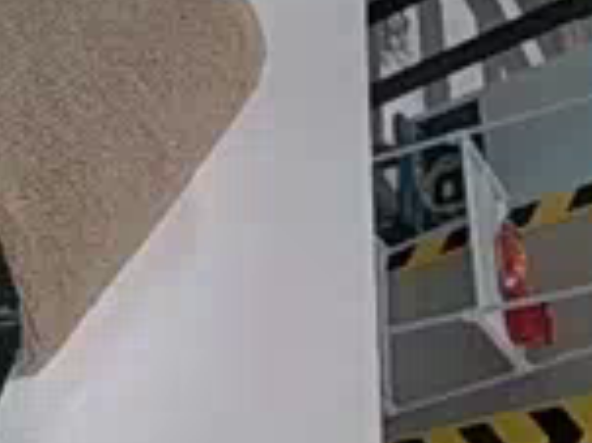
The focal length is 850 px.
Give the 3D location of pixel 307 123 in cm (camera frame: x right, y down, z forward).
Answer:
(0.7, -5.6, 50.8)

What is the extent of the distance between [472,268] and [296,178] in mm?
1988

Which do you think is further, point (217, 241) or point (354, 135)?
point (354, 135)

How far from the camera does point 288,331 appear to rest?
0.407m

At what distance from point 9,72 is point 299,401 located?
212mm

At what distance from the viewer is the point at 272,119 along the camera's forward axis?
1.545ft

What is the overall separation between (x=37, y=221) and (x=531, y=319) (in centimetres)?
184.2

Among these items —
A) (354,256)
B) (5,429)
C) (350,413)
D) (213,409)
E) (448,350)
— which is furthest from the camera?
(448,350)

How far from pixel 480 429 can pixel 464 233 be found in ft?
2.004

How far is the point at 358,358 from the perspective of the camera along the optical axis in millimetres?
457

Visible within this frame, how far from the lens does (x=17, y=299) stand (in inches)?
7.66

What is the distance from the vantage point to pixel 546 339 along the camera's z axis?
6.394 ft

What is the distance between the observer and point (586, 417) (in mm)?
1980

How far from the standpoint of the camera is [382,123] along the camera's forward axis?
9.746ft

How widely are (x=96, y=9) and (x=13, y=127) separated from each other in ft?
0.209

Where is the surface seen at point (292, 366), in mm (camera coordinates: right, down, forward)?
(-2, 69, 397)

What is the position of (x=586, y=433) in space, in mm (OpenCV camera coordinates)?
(691, 505, 1976)

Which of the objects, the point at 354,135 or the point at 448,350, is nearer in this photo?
the point at 354,135

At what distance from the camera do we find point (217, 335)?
35.5 centimetres

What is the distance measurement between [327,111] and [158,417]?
0.281 m

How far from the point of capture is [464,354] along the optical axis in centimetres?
221.0

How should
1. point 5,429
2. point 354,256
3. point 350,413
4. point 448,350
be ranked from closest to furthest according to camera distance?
point 5,429 < point 350,413 < point 354,256 < point 448,350
